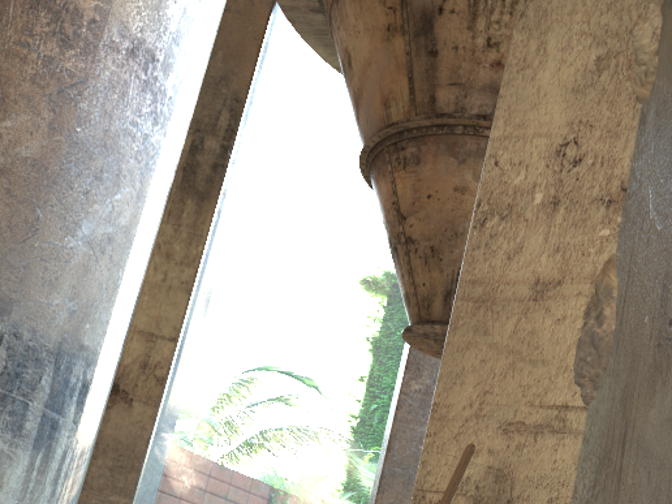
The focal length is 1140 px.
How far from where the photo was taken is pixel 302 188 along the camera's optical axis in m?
25.8

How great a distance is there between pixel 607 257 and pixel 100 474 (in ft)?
13.9

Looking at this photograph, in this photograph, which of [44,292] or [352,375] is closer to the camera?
[44,292]

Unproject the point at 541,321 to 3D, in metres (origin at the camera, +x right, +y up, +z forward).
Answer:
(0.73, -0.25, 4.04)

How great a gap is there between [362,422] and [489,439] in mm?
40230

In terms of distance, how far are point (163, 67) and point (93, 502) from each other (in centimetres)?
548

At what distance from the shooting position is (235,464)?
37884mm

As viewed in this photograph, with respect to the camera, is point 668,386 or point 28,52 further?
point 28,52

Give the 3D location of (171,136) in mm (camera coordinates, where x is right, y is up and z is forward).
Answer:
(-1659, 1155, 11845)

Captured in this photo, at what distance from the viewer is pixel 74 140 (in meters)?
10.4

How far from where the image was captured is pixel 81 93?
1044 cm

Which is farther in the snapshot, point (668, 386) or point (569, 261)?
point (668, 386)

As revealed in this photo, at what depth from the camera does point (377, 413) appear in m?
43.7

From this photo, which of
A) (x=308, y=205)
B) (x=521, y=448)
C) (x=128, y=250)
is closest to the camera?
(x=521, y=448)

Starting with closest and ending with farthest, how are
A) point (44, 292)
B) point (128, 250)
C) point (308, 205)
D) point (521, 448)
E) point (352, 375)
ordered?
1. point (521, 448)
2. point (44, 292)
3. point (128, 250)
4. point (352, 375)
5. point (308, 205)

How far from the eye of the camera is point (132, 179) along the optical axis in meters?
11.1

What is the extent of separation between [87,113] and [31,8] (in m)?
0.98

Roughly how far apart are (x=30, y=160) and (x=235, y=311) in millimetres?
15026

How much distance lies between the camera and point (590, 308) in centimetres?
397

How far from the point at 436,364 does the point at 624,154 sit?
19.3 feet

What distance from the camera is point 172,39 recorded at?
11.6 meters

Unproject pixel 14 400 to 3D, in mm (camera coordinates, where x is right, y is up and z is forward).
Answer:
(-2707, -1261, 9724)

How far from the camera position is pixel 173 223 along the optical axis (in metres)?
7.78
